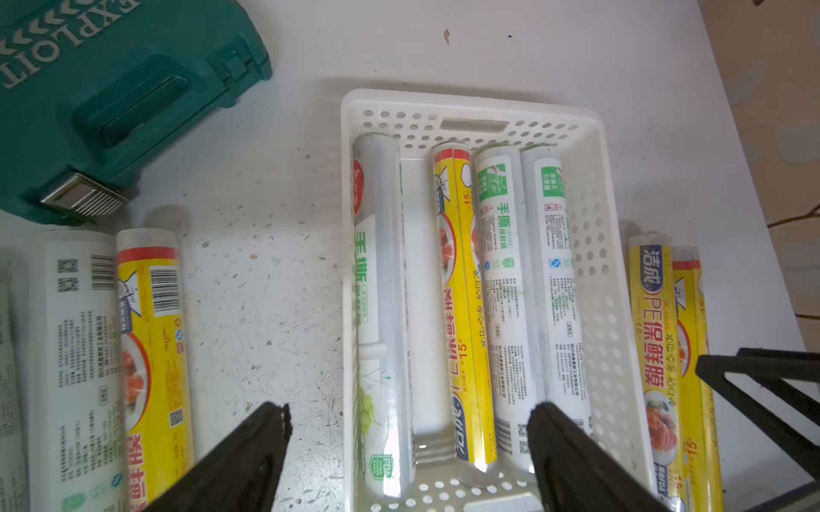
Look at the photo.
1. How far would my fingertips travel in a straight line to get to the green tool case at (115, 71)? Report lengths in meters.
about 0.336 meters
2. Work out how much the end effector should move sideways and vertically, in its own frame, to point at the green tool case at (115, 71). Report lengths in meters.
left: 0.240 meters and up: 0.108 meters
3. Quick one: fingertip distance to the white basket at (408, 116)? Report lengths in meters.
about 0.236 meters
